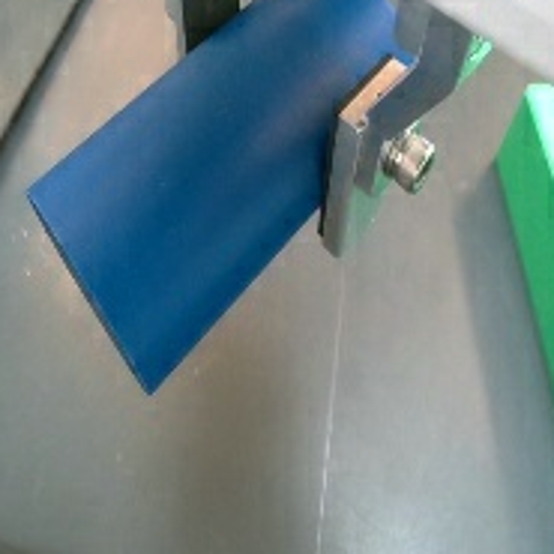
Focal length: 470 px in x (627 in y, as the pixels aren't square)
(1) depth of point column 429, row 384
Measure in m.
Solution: about 0.267 m
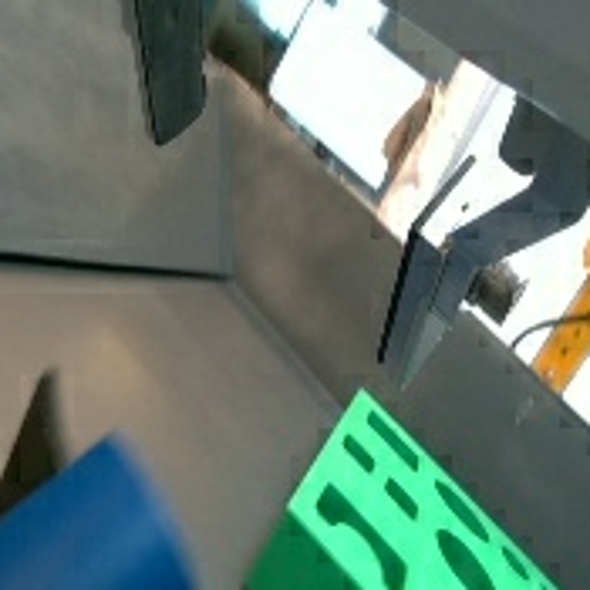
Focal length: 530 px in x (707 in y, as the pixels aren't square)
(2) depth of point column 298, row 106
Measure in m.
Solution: about 2.434 m
